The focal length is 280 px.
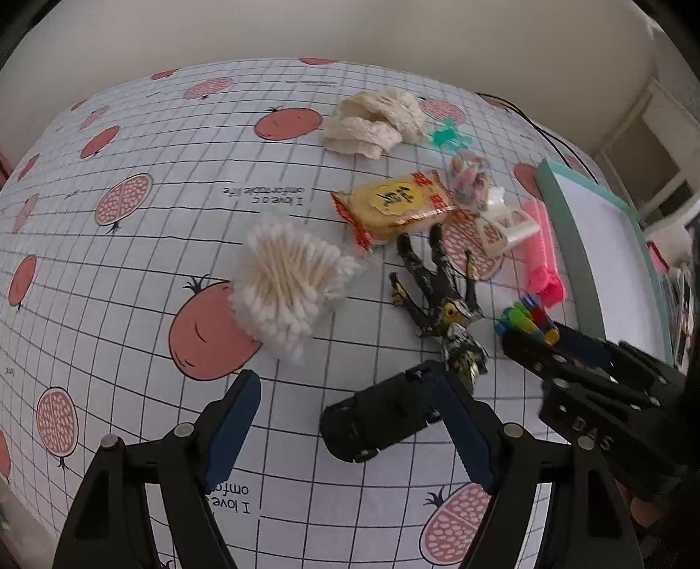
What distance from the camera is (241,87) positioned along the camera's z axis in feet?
0.935

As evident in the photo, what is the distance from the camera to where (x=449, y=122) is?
0.268 meters

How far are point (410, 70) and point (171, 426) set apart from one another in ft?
1.991

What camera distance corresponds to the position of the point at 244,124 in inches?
9.74

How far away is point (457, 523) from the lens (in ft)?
0.408

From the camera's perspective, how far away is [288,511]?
121 mm

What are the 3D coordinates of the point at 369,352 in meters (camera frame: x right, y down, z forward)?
(0.012, 0.042, 0.168)

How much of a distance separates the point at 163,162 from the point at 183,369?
0.686 ft

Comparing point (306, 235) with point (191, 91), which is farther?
point (191, 91)

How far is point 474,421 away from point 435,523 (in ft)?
0.409

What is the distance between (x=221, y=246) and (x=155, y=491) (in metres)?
0.181

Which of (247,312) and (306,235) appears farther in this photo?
(306,235)

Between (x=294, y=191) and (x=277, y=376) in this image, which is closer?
(x=277, y=376)

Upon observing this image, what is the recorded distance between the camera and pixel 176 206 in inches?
7.73

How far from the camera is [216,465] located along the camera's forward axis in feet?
0.189

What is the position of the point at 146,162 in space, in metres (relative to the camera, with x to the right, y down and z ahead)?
(-0.214, -0.133, 0.217)

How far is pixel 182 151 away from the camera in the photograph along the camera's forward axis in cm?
22.5

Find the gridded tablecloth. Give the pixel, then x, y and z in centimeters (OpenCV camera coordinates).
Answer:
(120, 271), at (-18.2, -1.4, 16.7)
